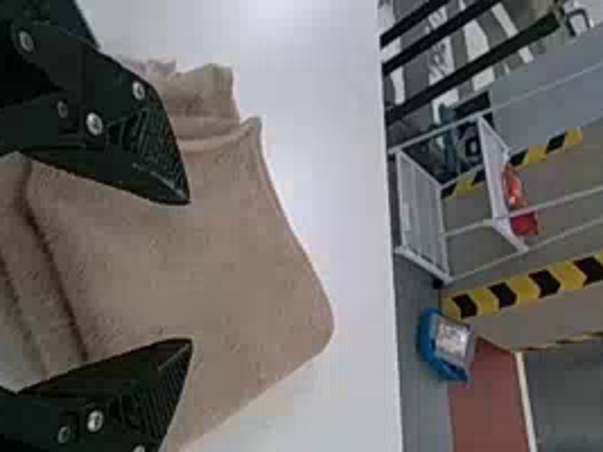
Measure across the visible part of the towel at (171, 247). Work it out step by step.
True span ≈ 18.7 cm
Edge pixels: (19, 353), (270, 179)
Span in pixels = √((270 − 19)² + (353 − 179)²) = 305 px
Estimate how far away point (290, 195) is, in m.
0.415
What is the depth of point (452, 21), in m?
2.135
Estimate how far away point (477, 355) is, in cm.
255.7
